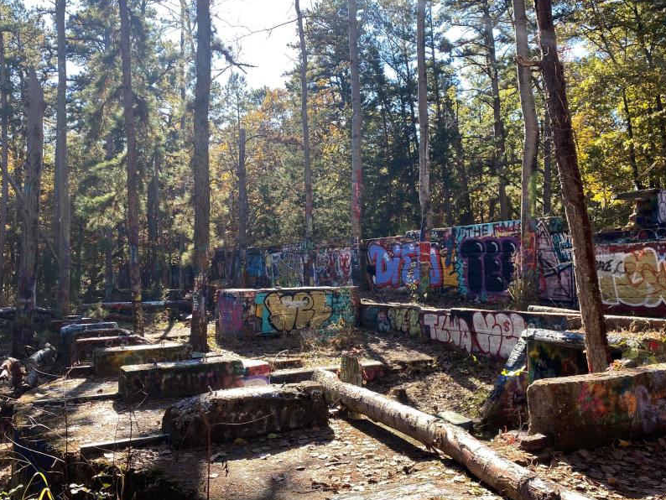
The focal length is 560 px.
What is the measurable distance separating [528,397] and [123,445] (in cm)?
407

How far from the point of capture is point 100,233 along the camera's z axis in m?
32.3

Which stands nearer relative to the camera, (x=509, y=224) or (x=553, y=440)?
(x=553, y=440)

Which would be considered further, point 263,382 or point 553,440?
point 263,382

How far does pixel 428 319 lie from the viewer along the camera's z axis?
42.5ft

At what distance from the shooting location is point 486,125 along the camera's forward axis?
32168mm

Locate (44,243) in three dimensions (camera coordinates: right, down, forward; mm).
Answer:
(-16086, -353, 30917)

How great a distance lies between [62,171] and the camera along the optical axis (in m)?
19.2

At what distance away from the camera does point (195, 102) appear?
11981 millimetres

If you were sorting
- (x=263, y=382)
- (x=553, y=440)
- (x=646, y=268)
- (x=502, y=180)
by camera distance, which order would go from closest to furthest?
(x=553, y=440) < (x=263, y=382) < (x=646, y=268) < (x=502, y=180)

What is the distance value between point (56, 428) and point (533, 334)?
21.0ft

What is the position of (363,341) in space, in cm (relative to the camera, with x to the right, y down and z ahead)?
(74, 222, 1378)

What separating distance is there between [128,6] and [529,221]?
17.0 m

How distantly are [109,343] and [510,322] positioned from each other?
784cm

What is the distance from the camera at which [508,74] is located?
2659 centimetres

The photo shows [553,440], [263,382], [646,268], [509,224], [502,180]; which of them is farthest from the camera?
[502,180]

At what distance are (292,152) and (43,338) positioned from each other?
19.7 m

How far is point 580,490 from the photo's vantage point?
4.38 metres

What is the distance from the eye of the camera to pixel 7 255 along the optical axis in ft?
114

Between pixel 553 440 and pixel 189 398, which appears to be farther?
pixel 189 398

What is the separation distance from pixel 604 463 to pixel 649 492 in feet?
1.74

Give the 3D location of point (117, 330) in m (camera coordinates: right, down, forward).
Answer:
(-4.86, 1.81, 12.60)

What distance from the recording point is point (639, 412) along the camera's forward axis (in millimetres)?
5411
